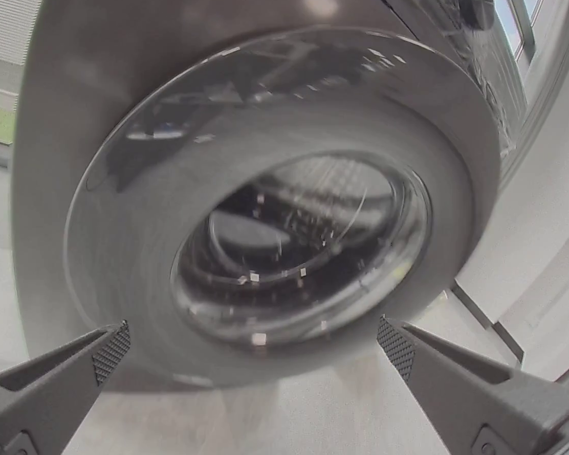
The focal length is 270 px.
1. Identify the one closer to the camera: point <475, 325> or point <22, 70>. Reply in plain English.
Looks like point <22, 70>.
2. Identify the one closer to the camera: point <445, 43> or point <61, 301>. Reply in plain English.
Looks like point <445, 43>.
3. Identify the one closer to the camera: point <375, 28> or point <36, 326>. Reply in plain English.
Looks like point <375, 28>.
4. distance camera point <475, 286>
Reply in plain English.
83.8 inches.
